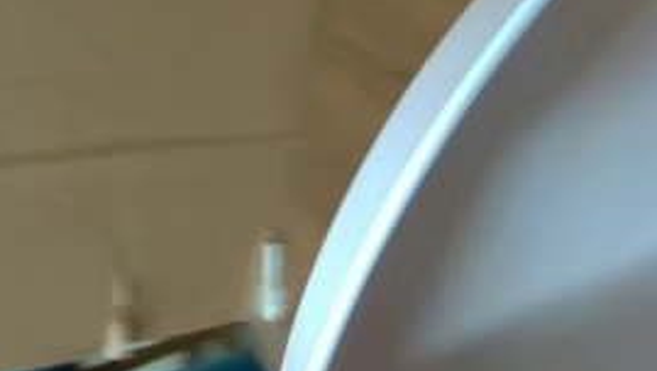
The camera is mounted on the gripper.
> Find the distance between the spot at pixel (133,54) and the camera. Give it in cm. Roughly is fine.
Approximately 40 cm.
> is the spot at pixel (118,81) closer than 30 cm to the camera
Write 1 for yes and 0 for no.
0
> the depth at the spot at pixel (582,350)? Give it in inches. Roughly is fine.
Estimated at 5 in.
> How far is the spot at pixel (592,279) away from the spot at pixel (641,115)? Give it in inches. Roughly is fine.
About 1 in apart.
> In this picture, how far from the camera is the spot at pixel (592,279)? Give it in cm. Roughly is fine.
Around 13 cm.
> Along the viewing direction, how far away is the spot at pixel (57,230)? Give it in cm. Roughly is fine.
It's 43 cm away.
